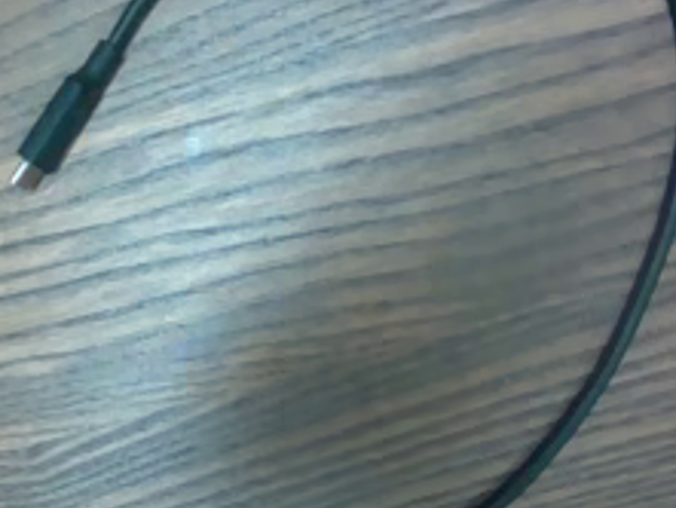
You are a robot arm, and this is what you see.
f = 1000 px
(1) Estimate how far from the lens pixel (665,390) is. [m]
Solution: Pixel (665,390) sits about 0.252 meters away.
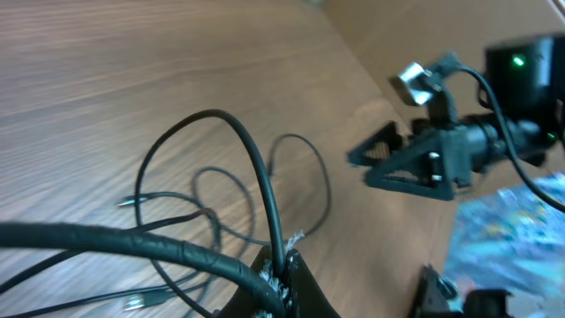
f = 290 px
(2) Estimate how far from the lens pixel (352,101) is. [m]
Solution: Pixel (352,101) sits about 0.787 meters away.
